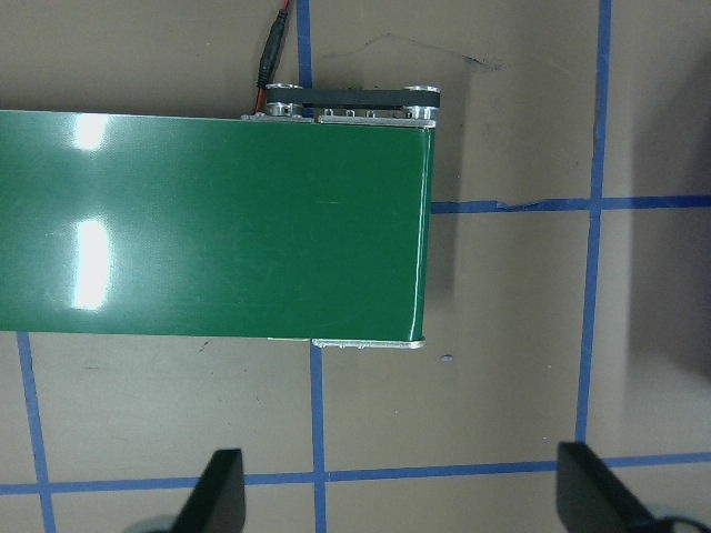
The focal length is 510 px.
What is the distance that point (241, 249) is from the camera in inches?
14.09

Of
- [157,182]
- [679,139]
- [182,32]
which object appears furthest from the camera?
[679,139]

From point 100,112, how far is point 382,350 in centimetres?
29.9

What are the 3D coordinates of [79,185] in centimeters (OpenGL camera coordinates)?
(-19.1, 5.2, -34.6)

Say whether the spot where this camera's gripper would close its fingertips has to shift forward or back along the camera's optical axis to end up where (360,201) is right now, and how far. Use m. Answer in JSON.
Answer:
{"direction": "forward", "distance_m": 0.196}

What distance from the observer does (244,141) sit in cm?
34.6

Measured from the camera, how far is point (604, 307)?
0.452m

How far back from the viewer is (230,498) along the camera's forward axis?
0.130m

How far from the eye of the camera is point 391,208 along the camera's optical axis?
1.173ft

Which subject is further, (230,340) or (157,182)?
(230,340)

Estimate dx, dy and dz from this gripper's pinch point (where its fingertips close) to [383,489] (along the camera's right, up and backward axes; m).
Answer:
(0.009, -0.148, -0.313)

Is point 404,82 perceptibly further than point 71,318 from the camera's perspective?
Yes

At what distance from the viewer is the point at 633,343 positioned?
1.509ft

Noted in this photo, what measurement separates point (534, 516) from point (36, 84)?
57.0 centimetres

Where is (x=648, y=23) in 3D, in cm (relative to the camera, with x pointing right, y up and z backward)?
(23.0, 19.3, -41.1)

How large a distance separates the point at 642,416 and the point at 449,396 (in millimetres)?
183

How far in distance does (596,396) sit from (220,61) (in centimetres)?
43.2

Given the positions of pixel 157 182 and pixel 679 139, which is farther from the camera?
pixel 679 139

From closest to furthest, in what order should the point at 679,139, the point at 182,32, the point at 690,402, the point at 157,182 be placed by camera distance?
the point at 157,182 < the point at 182,32 < the point at 679,139 < the point at 690,402

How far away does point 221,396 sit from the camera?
0.449 meters

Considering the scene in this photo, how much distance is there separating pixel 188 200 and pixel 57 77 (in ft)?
0.528

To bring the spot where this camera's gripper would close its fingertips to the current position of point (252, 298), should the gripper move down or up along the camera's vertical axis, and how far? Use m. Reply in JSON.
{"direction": "up", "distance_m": 0.035}

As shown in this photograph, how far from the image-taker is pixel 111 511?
46.3 centimetres

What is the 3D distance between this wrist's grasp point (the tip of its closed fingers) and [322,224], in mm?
219

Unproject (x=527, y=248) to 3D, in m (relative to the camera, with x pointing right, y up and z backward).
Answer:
(0.141, 0.013, -0.439)

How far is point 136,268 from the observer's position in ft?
1.170

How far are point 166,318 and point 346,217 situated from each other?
0.146 m
